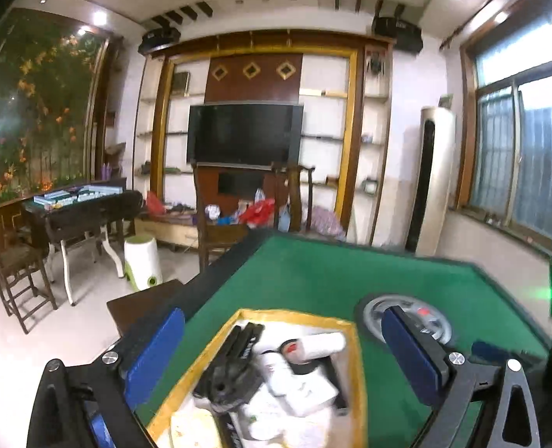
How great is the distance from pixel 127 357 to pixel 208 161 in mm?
2640

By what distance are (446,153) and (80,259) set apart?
368.2 centimetres

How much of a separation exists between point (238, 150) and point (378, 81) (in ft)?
5.459

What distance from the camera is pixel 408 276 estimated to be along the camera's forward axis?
1.987 ft

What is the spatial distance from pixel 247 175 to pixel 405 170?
1.680 meters

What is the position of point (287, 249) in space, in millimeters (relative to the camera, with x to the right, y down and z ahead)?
(36, 78, 739)

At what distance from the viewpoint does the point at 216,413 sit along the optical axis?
0.620ft

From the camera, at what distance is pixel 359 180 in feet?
7.523

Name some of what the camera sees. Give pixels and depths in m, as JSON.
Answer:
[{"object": "tall white air conditioner", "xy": [434, 179], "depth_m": 1.733}, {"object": "dark television", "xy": [244, 132], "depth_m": 2.331}]

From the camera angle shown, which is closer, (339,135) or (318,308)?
(318,308)

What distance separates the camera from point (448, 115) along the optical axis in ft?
5.097

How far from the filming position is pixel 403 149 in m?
2.126

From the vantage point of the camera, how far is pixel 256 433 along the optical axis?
164mm

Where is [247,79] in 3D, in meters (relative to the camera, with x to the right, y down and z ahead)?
(-0.320, -1.601, 2.278)

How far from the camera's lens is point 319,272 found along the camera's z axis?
60.2 centimetres

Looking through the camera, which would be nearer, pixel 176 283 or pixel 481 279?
pixel 481 279

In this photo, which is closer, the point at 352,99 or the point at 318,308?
the point at 318,308

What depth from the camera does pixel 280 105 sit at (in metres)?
2.184
